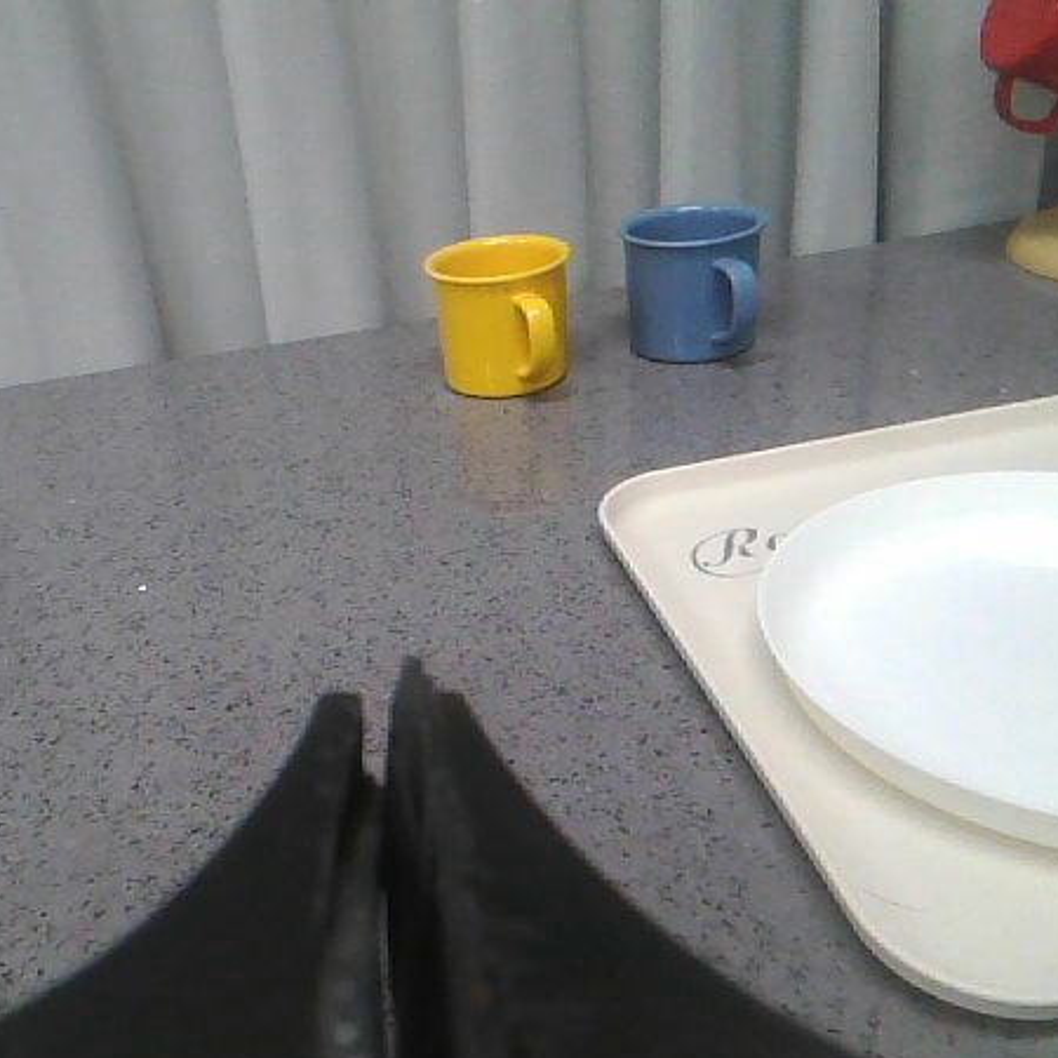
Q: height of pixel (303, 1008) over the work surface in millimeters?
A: 184
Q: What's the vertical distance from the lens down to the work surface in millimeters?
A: 238
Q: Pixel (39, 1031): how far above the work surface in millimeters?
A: 187
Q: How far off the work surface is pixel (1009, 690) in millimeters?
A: 0
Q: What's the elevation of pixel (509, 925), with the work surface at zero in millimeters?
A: 179
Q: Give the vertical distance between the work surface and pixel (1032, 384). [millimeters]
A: 0
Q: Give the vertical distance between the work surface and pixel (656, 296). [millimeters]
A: 37
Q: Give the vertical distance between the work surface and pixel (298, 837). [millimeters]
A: 175
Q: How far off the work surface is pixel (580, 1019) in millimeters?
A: 182
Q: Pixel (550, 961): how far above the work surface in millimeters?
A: 180
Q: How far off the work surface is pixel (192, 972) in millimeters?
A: 183
